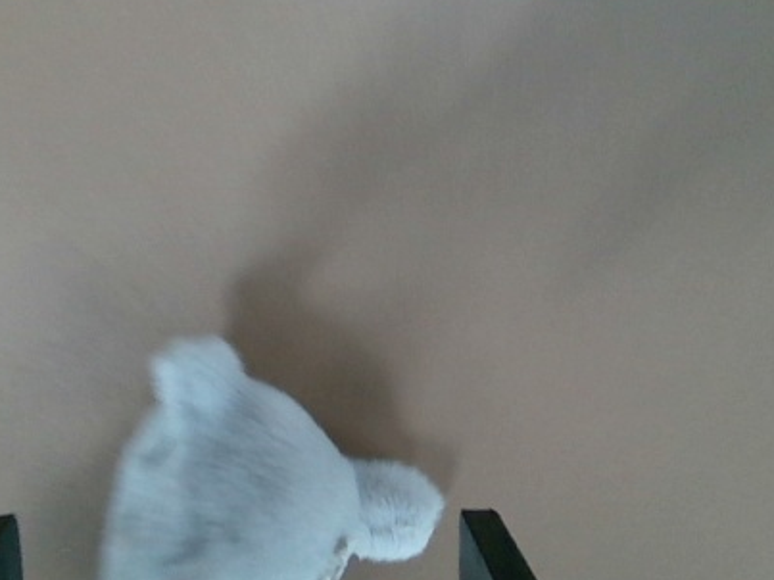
fingertips—the plush toy @ 241,515 distance?
Answer: Around 0.038 m to the plush toy @ 241,515.
